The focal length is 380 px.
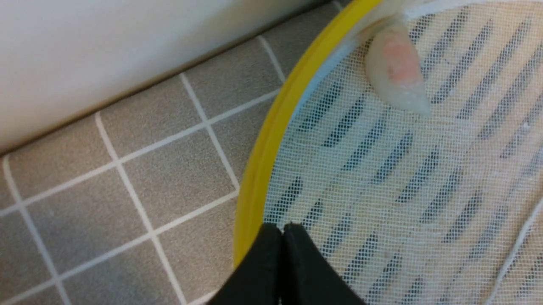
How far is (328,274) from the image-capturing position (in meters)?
0.086

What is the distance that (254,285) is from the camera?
0.080 m

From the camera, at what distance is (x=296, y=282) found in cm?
8.3
